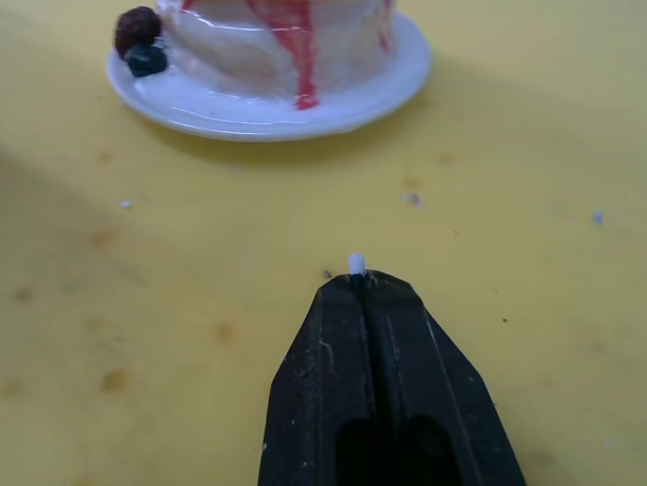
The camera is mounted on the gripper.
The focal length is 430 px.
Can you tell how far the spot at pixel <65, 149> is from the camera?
13.8 cm.
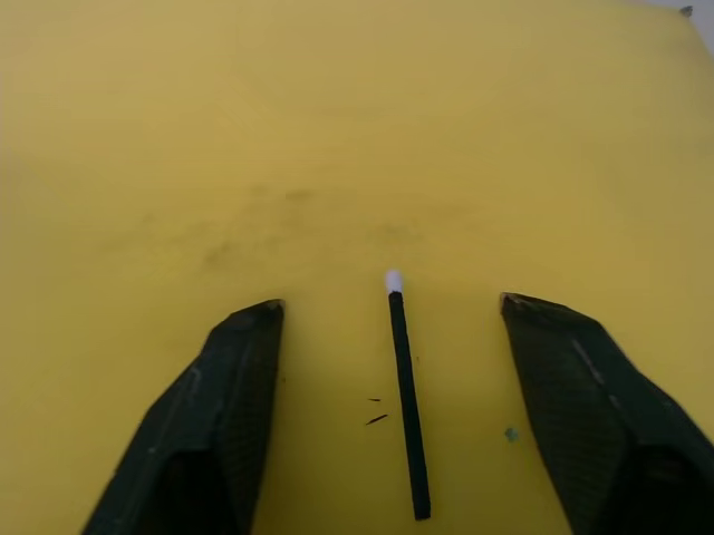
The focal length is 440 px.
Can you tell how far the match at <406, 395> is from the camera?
9.0 cm.
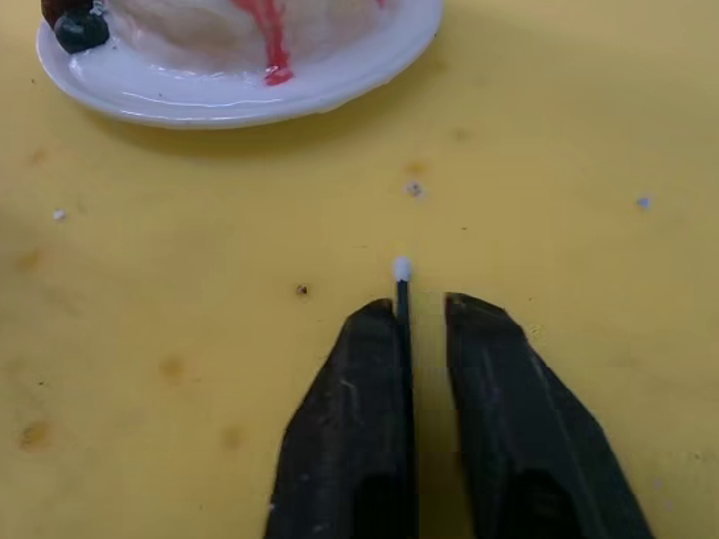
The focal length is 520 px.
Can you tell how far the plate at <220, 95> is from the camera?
12.7 cm.
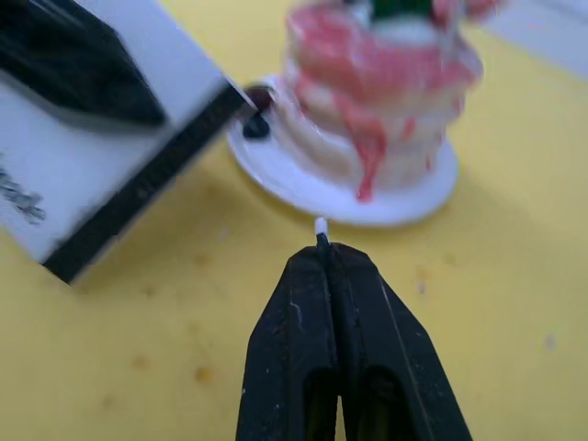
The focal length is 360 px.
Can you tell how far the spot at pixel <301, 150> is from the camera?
15.8 cm.
